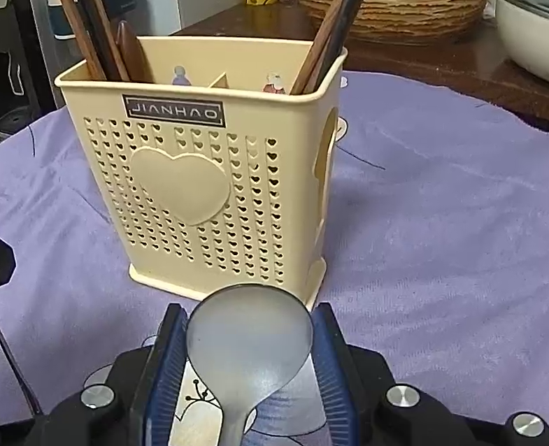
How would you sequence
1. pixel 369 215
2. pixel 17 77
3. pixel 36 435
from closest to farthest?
pixel 36 435 → pixel 369 215 → pixel 17 77

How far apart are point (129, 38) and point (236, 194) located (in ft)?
0.403

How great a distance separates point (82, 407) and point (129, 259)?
23.0cm

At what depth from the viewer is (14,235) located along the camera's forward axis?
0.334 metres

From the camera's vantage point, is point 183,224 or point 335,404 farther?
point 183,224

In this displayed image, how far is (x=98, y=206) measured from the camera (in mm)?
361

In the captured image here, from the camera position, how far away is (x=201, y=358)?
12.1cm

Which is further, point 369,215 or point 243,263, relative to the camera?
point 369,215

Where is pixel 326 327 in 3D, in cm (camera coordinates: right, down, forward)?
(1.4, 2.8, 11.1)

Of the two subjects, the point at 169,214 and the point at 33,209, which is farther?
the point at 33,209

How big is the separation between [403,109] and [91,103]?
0.375m

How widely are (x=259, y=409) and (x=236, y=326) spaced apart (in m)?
0.120

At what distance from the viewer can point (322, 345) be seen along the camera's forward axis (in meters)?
0.109

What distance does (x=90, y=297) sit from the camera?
285 mm

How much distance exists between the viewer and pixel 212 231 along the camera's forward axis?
23.6 centimetres

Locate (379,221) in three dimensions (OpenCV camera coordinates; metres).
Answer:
(0.083, -0.001, 0.332)

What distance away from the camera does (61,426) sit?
6.4 centimetres

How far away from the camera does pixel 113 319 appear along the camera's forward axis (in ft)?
0.888

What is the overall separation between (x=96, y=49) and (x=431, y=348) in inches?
10.40

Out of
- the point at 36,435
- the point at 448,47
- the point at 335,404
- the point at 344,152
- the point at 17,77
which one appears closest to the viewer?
the point at 36,435

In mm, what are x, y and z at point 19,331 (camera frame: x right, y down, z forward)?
(-179, 79, 259)

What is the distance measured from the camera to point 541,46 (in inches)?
19.63

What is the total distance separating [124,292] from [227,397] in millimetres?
196
